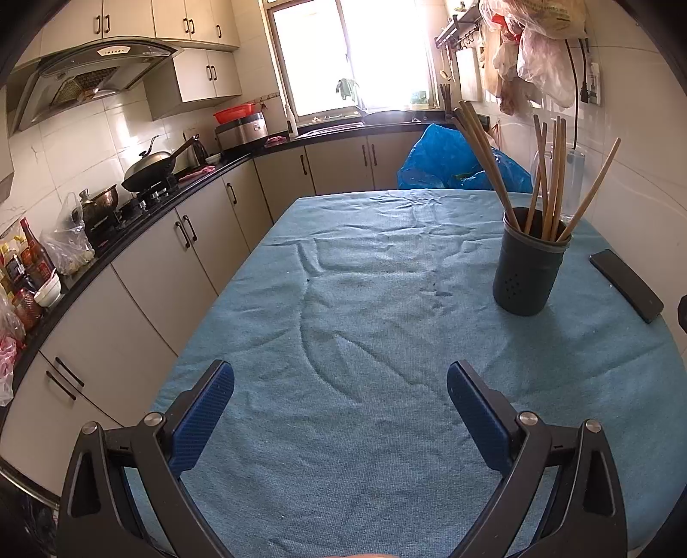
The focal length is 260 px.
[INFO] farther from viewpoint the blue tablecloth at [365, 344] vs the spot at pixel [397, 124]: the spot at pixel [397, 124]
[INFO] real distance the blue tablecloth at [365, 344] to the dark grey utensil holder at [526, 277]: 0.6 feet
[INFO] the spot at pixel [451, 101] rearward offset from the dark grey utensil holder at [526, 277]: 3.8 feet
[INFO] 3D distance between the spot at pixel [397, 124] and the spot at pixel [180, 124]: 4.9 feet
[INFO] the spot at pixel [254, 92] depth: 5.2 feet
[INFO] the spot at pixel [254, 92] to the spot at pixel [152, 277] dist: 5.6 feet
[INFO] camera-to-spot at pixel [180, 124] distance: 4.5 feet
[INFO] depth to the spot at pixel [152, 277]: 2.6 feet
